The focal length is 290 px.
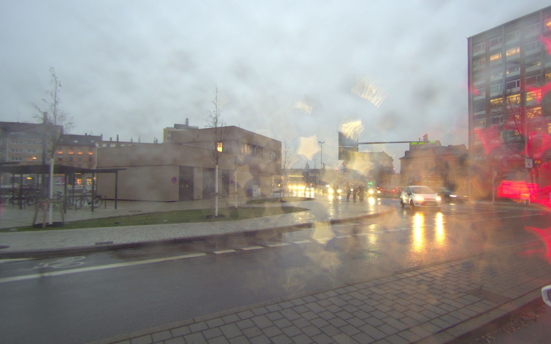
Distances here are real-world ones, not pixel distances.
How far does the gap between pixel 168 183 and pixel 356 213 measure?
15.8 meters

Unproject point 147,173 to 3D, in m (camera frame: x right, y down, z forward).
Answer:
(-10.60, 0.12, 23.93)

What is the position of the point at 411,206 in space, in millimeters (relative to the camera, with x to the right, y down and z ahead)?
(8602, 2110, 18100)

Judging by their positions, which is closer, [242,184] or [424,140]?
[424,140]

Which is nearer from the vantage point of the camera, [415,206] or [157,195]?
[415,206]

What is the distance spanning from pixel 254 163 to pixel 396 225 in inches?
1054

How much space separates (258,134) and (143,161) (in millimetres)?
15734

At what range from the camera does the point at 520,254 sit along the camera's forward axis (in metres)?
23.5

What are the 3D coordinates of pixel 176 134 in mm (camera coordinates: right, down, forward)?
(-11968, -4350, 34768)

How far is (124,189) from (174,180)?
17.2 feet

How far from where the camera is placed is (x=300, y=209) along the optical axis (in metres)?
16.0

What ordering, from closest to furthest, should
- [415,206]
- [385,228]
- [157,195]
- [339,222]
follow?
[385,228], [339,222], [415,206], [157,195]

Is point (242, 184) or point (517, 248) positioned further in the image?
point (242, 184)

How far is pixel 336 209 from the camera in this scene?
15.1m

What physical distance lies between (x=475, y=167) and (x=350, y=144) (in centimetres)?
4937

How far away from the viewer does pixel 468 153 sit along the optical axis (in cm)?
7261

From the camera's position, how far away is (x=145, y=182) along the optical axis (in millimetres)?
24002

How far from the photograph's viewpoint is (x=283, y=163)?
2648 centimetres

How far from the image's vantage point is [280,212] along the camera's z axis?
14.2m

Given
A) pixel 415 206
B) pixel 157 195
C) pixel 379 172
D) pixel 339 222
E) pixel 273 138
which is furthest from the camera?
pixel 379 172

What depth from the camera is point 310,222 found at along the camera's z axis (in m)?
10.4

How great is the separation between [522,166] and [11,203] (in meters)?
40.2

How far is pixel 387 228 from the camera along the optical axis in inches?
355
